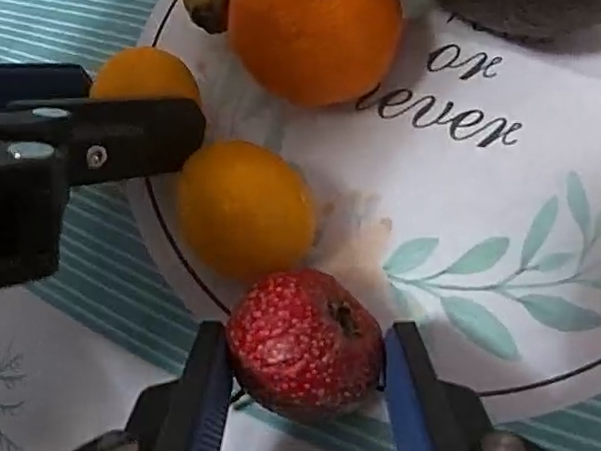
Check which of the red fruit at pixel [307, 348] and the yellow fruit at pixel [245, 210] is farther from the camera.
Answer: The yellow fruit
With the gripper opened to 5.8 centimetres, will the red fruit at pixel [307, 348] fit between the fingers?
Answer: Yes
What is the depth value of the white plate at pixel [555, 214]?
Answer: 136 millimetres
